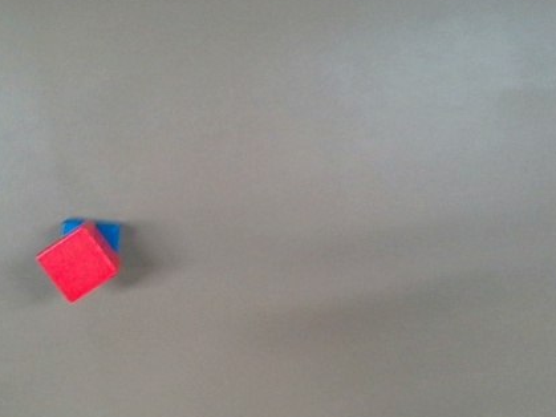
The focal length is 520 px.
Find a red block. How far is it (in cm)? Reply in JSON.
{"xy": [80, 260], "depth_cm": 43.0}
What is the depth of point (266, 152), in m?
0.525
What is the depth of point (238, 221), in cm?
53.3
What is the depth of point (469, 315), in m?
0.586
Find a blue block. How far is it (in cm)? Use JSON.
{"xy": [109, 227], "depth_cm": 47.9}
